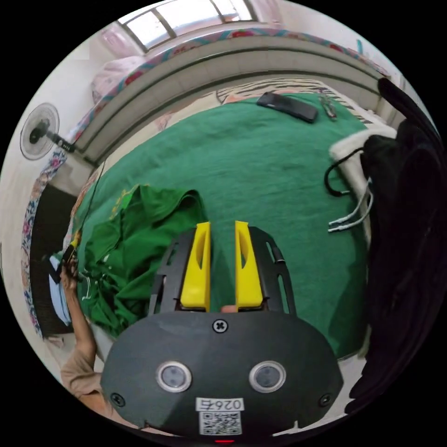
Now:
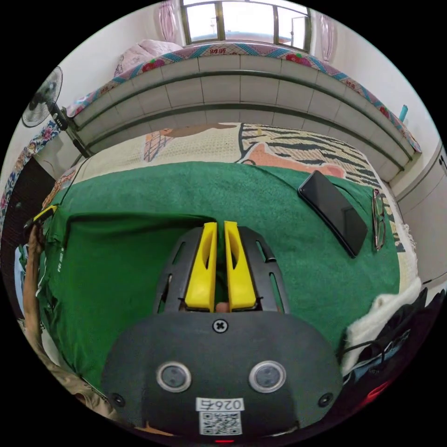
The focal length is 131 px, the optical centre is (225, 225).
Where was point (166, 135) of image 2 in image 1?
[170, 114]
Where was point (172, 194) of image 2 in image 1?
[191, 127]
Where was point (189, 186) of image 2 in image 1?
[199, 120]
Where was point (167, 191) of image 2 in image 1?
[188, 127]
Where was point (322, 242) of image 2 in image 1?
[281, 116]
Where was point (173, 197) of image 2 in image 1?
[193, 127]
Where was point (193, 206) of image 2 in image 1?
[205, 125]
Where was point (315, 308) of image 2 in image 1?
[291, 140]
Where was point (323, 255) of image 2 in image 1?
[284, 120]
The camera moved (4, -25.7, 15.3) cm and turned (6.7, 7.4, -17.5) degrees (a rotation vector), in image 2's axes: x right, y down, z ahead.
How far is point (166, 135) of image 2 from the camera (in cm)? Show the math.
Match in image 1: (170, 114)
Lens distortion: too large to triangulate
Estimated depth: about 37.6 cm
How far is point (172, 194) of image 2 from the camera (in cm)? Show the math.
Match in image 1: (191, 127)
Lens distortion: too large to triangulate
Estimated depth: about 23.8 cm
